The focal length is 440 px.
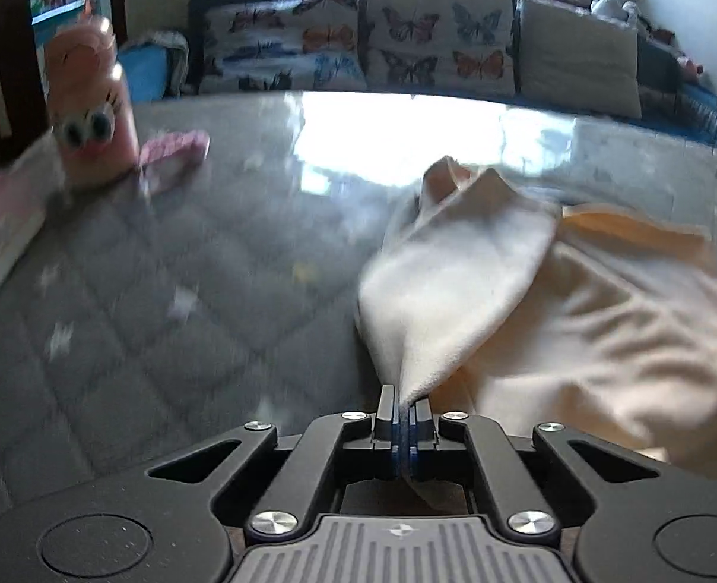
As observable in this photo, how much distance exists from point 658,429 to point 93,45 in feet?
1.555

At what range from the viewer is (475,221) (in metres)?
0.281

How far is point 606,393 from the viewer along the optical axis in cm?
19.8

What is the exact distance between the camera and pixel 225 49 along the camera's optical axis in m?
1.465

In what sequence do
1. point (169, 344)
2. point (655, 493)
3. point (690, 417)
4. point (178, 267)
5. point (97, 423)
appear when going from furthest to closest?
1. point (178, 267)
2. point (169, 344)
3. point (97, 423)
4. point (690, 417)
5. point (655, 493)

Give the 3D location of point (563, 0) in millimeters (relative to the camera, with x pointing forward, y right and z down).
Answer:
(1941, 1139, -1694)

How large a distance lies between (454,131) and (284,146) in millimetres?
193

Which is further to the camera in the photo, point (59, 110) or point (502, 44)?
point (502, 44)

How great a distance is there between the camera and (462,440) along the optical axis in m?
0.101

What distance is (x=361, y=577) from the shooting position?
0.049m

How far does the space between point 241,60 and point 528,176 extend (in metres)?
1.412

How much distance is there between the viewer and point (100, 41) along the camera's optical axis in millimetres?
285

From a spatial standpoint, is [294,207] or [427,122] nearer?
[294,207]

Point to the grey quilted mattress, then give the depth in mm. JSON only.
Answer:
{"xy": [163, 288], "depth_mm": 271}

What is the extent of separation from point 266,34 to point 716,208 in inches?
62.86

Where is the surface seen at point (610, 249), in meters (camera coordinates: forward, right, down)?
(0.313, 0.202, -0.034)

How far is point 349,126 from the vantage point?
46.1 centimetres

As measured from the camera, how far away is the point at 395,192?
364 mm
